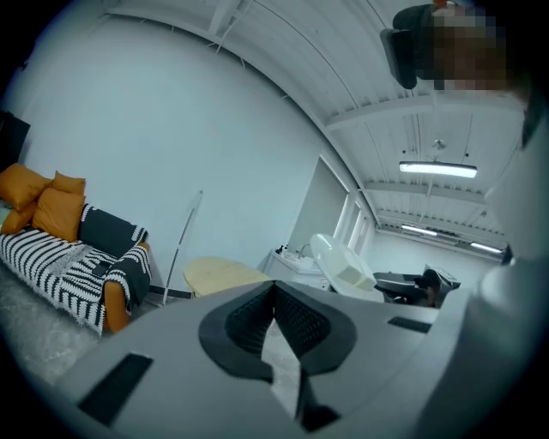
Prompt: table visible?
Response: Yes

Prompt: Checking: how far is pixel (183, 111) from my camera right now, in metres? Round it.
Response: 0.8

